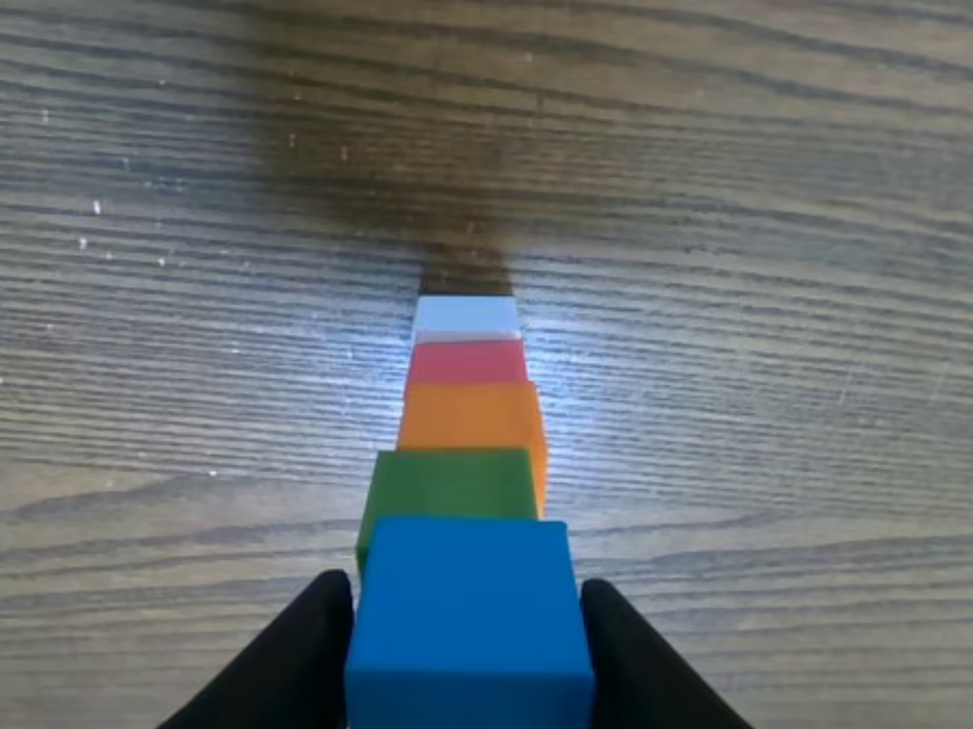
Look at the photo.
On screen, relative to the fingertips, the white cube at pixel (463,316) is higher.
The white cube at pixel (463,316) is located 3.6 in from the end effector's fingertips.
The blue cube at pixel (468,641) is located 0.7 in from the end effector's fingertips.
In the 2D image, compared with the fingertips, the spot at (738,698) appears lower.
